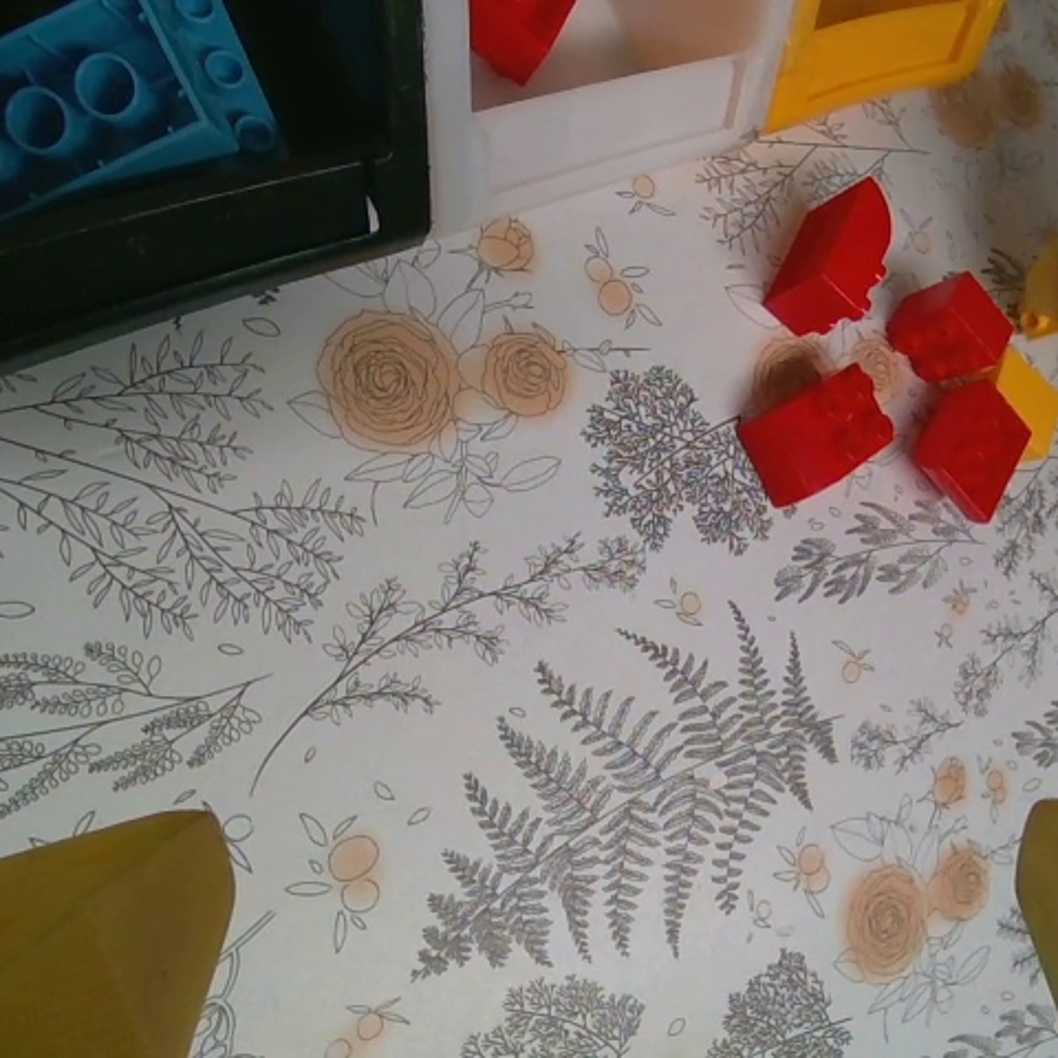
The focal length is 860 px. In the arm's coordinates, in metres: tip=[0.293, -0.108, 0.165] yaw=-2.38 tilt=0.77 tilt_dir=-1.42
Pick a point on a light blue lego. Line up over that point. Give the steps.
Light blue lego: pixel (106, 89)
Going straight down, the gripper lands at: (345, 742)
Gap right in the picture ~ -0.063 m
Gap up in the picture ~ 0.141 m
Picture right, in the arm's axes = (cos(yaw), sin(yaw)) = (cos(-2.38), sin(-2.38)) = (-0.724, -0.690)
Picture up, in the arm's axes = (-sin(yaw), cos(yaw)) = (0.690, -0.724)
Move = gap right * picture right + gap up * picture up = -0.063 * (-0.724, -0.690) + 0.141 * (0.690, -0.724) = (0.143, -0.059) m
Goal = tip + move = (0.293, -0.108) + (0.143, -0.059) = (0.436, -0.167) m
Distance to move = sqrt(0.143**2 + (-0.059)**2) = 0.155 m
Lined up already (within 0.02 m)? 0.155 >= 0.02, so no
